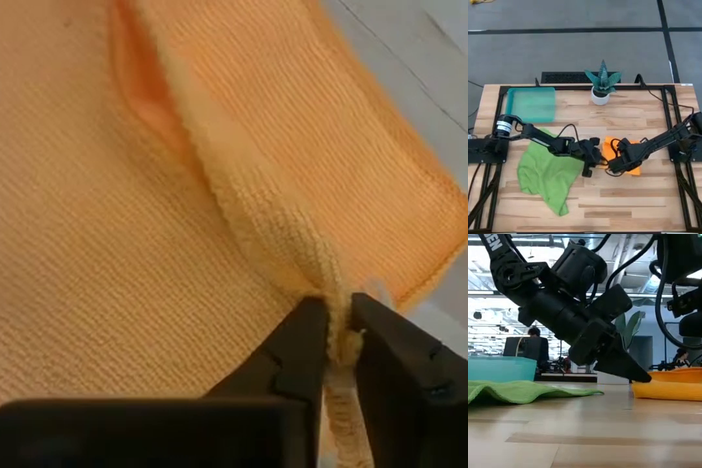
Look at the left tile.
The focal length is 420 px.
Q1. please estimate depth for the spot at [198, 324]
A rough figure will do. Spell it out.
A1. Five inches

Q2. How far do you reckon the spot at [347, 120] is from the spot at [69, 276]? A rough figure will do. Spell it out.
A2. Four inches

Q3. Estimate how far the spot at [198, 324] lies from the spot at [331, 79] in the physical scene. A rough figure will do. Spell it out.
A3. Four inches

Q4. What is the depth value of the spot at [347, 120]? A rough figure will do. Spell it out.
A4. Six inches

Q5. Find the distance between the spot at [331, 79] and the camera. A rough figure will do. Spell it out.
A5. Six inches

Q6. Depth estimate for the spot at [335, 203], please. A rough figure will do. Spell it out.
A6. Six inches

Q7. Find the real distance, not the image one, between the spot at [208, 145] and the spot at [83, 385]. A rough figure will do. Spell it out.
A7. Three inches

